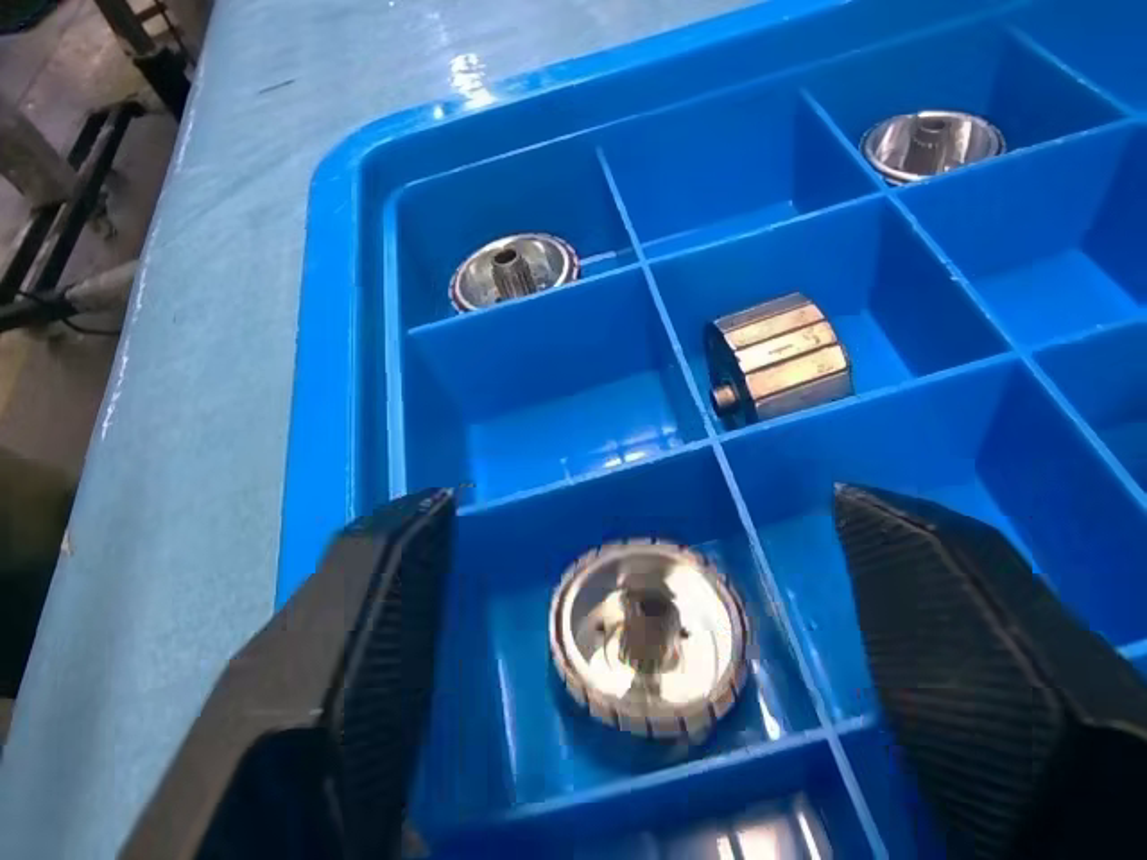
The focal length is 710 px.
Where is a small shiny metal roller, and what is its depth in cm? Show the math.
Location: (524, 264)
Edges: (450, 284), (573, 250)
Size in pixels = √((573 - 450)² + (284 - 250)²) = 128 px
True size ≈ 3.2 cm
Depth = focal length · true size / size in pixels = 710 · 3.2 / 128 = 17.8 cm
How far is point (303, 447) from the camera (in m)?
0.123
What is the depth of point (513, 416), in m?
0.177
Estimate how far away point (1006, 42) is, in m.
0.176
